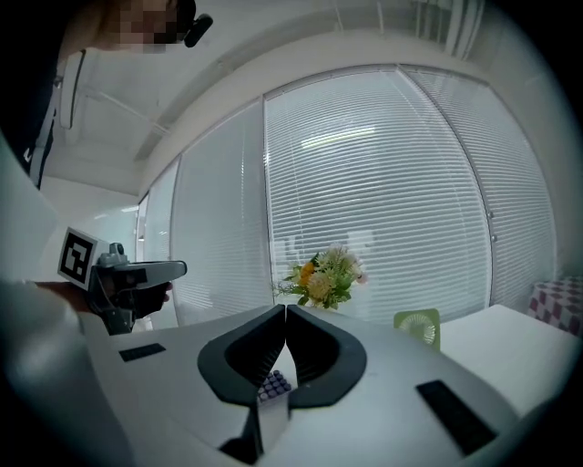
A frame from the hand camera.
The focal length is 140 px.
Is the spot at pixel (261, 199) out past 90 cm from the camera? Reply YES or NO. NO
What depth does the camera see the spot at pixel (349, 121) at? 54.0 cm
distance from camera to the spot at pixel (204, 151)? 91.2 cm
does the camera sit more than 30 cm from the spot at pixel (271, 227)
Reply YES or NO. YES
